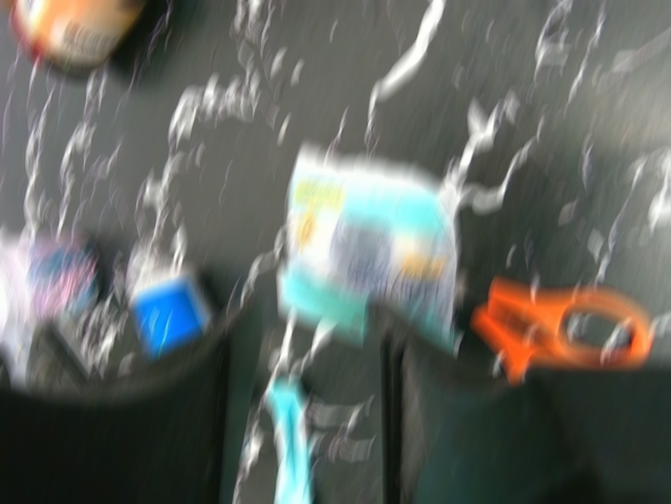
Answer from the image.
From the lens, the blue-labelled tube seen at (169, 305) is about 200 millimetres away.
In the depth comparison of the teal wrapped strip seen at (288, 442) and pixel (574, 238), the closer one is pixel (574, 238).
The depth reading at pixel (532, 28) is 125 millimetres.
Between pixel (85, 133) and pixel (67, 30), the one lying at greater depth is pixel (85, 133).
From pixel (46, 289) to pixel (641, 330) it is 304 millimetres.
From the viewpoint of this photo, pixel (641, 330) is 120 millimetres away.
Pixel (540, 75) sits 126 millimetres from the camera.
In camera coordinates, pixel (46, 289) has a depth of 256 millimetres.
